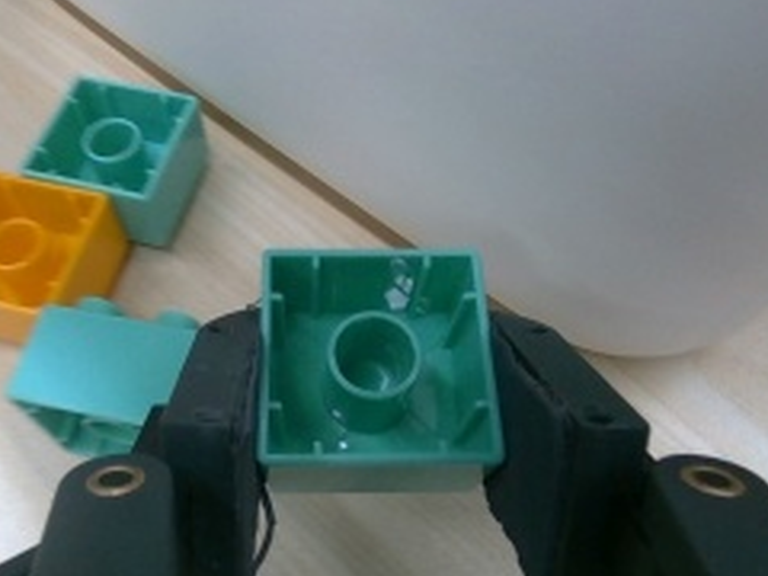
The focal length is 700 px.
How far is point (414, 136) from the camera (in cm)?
12.5
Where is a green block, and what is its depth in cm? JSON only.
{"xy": [379, 404], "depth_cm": 9.1}
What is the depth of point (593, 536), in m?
0.075
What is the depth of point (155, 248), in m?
0.169
